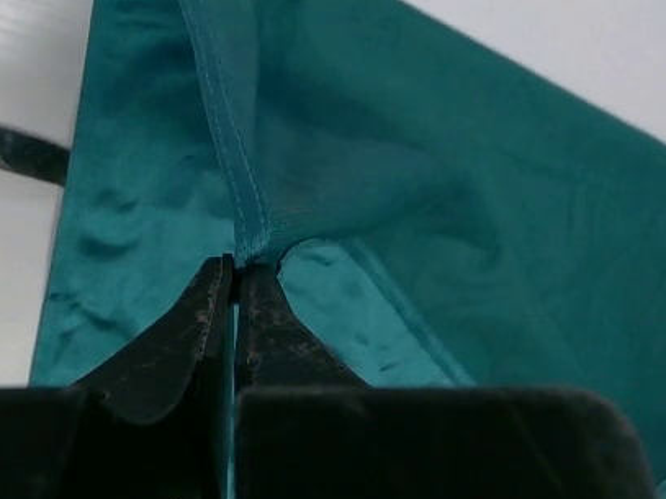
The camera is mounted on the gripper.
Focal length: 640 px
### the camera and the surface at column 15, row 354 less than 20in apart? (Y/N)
Y

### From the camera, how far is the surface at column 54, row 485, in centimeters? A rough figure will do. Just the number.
3

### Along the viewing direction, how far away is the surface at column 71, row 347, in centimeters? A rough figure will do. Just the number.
26

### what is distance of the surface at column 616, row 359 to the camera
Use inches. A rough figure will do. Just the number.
16

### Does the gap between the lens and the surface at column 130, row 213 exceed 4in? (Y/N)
Y

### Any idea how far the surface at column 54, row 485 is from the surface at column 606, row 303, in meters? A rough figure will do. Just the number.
0.41

